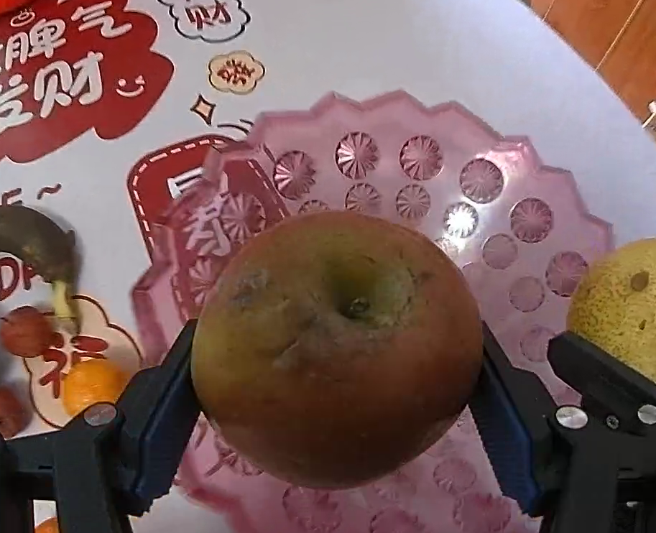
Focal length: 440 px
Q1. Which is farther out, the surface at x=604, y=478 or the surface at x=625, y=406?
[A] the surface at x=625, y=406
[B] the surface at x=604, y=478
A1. A

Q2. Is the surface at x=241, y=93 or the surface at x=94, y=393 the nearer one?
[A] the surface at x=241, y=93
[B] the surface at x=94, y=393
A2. B

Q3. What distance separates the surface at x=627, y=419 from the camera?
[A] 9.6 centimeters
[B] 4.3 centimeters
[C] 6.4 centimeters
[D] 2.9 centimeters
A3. A

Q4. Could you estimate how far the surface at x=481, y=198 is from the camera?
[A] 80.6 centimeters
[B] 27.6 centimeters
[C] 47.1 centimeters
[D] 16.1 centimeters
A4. B

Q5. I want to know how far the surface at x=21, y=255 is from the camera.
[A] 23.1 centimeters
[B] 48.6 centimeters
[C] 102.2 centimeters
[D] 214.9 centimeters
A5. A

